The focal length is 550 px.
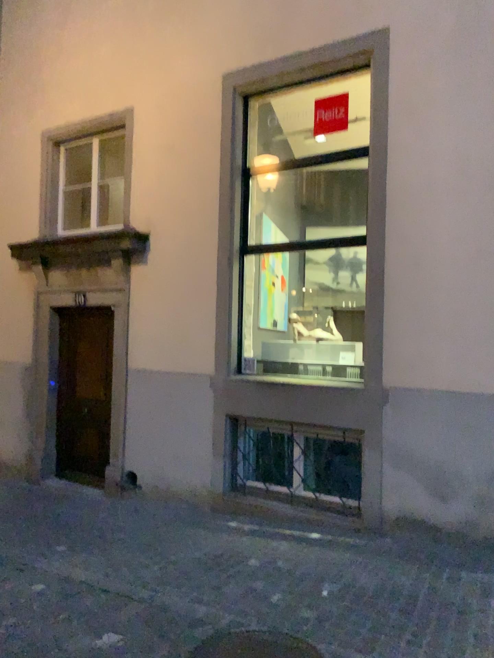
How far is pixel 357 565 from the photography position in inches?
153

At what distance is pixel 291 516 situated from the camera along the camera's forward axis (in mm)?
4992

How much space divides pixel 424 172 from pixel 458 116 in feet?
1.63

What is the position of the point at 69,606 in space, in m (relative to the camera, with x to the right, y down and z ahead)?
(-1.10, 1.78, 3.42)

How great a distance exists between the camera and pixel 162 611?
331cm

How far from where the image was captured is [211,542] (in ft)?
14.5

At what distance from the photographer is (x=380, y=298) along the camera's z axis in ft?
15.8

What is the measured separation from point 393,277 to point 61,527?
371cm

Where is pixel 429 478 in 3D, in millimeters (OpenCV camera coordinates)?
(1516, 1291, 4508)

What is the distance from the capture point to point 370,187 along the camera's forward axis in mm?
4844

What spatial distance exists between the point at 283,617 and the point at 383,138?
12.5 feet

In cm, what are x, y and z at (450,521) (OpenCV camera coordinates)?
(165, 161, 441)

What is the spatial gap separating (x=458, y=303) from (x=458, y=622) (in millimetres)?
2339

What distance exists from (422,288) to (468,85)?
1.67 m

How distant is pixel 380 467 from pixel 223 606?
6.46ft

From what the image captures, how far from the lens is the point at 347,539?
4.39 m

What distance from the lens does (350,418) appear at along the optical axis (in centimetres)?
494

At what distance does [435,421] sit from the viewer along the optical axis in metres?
4.50
